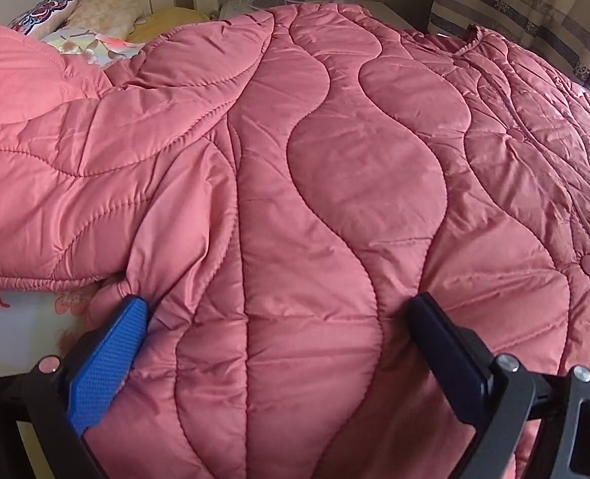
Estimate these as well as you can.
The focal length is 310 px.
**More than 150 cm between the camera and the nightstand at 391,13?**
No.

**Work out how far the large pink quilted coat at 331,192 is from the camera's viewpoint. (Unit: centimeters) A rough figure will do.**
Approximately 13 cm.

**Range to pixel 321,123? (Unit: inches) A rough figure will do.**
Approximately 6 in.

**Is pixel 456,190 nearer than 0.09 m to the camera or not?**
No.

